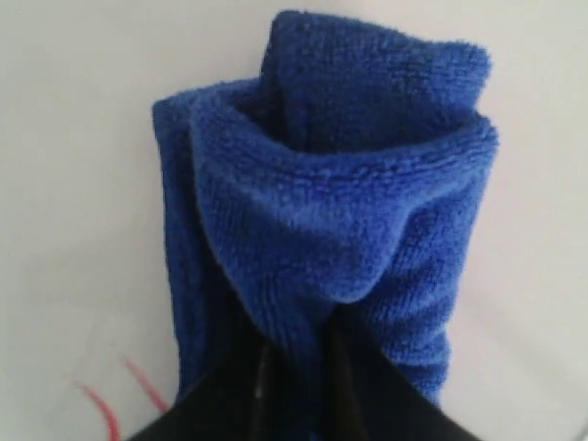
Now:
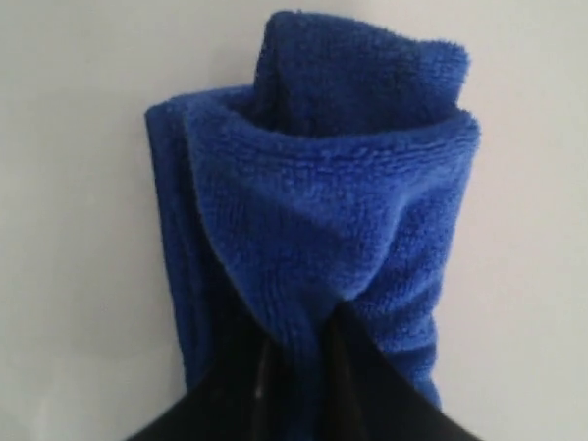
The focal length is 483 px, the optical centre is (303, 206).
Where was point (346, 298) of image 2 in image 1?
moved
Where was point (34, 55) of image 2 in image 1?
out of view
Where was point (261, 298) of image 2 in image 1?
moved
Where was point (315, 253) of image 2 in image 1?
moved
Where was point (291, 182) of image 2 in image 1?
moved
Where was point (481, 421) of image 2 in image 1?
out of view
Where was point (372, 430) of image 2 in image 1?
on the gripper
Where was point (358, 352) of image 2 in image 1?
on the gripper
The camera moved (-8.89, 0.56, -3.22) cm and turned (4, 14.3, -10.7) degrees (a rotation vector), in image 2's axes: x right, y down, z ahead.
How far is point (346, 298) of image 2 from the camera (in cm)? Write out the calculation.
Same point in image 1: it moved, so can't triangulate
Depth ≈ 9.6 cm
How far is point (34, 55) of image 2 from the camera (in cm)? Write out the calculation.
Same point in image 1: out of view, so can't triangulate
Depth ≈ 12.9 cm
